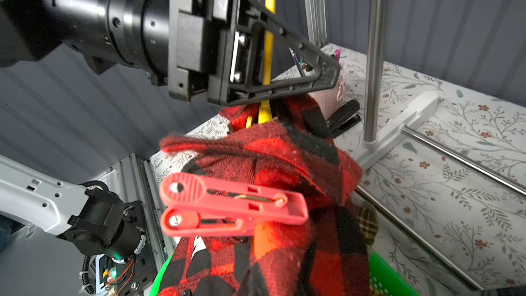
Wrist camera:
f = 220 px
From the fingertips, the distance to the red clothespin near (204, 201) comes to 5 cm.
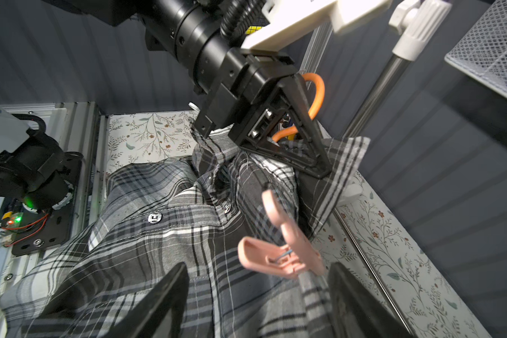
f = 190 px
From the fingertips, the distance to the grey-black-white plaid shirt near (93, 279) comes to 18 cm.
